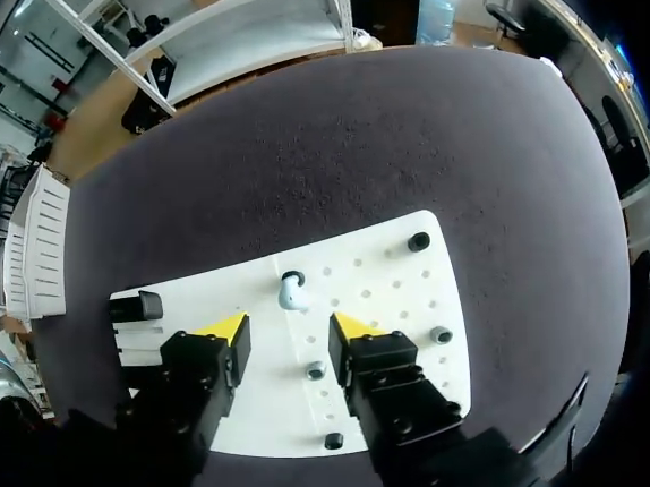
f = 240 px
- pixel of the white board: (x=390, y=278)
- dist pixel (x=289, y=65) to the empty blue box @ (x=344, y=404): not in this picture
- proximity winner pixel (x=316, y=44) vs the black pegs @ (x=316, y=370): the black pegs @ (x=316, y=370)
